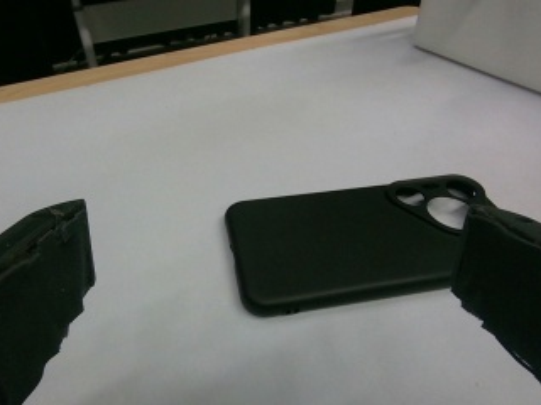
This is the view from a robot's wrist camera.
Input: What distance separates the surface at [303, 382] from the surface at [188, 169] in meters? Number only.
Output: 0.165
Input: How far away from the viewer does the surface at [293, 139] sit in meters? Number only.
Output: 0.300
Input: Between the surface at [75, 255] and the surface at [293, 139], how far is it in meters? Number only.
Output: 0.240
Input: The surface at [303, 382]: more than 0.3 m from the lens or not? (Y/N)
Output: N
